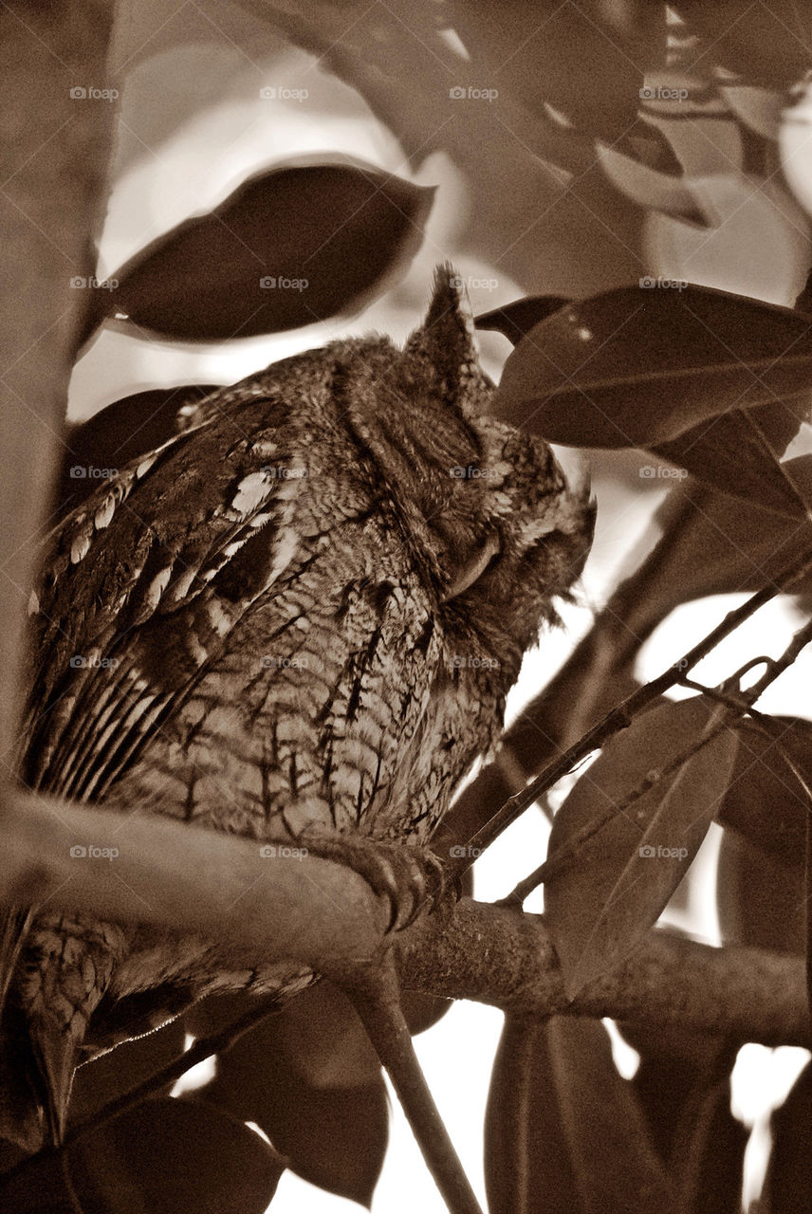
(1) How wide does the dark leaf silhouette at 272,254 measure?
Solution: 35 mm
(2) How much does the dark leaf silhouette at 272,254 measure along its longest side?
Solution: 83 mm
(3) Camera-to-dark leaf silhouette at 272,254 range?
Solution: 363 mm
